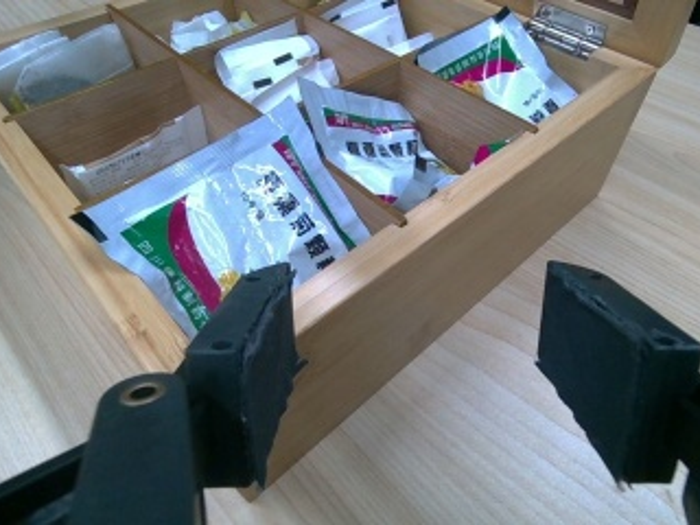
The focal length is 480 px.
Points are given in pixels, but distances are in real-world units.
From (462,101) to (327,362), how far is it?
0.12 meters

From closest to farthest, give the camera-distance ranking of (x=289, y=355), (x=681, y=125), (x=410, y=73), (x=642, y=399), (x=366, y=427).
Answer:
(x=642, y=399)
(x=289, y=355)
(x=366, y=427)
(x=410, y=73)
(x=681, y=125)

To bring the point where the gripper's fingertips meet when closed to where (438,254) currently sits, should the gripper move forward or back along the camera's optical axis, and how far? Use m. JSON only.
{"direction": "forward", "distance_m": 0.040}

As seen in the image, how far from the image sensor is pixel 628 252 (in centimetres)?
22.8

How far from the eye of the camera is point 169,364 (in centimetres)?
11.7

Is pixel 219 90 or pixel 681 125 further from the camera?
pixel 681 125

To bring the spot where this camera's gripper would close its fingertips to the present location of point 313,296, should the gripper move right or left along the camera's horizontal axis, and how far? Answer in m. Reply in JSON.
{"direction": "left", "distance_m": 0.025}

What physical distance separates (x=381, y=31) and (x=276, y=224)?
6.38 inches

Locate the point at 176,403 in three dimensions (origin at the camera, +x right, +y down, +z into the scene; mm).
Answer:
(-23, 18, 63)

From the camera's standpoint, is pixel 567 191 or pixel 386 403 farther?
pixel 567 191

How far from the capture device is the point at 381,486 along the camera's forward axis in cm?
16.5

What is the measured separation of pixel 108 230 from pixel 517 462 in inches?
6.12

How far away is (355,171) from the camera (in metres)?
0.17

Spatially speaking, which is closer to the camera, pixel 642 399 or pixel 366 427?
pixel 642 399

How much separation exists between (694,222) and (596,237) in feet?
0.19

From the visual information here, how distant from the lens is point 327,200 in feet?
0.54

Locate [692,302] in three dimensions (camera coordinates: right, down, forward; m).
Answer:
(0.157, 0.019, 0.208)

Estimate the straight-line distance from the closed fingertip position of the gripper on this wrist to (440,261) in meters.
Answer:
0.05

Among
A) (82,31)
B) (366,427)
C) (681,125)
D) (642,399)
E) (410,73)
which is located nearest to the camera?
(642,399)

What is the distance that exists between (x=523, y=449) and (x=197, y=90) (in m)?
0.20

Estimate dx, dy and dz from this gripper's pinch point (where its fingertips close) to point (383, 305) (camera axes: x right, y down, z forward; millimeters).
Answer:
(-5, 7, 34)

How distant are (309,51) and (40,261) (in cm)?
16.8

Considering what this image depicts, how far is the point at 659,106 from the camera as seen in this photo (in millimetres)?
310

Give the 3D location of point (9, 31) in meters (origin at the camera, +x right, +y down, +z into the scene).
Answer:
(-0.160, -0.109, 0.233)

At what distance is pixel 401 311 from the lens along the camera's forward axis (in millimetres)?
158

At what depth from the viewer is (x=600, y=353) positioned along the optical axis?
7.6 centimetres

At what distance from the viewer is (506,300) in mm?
213
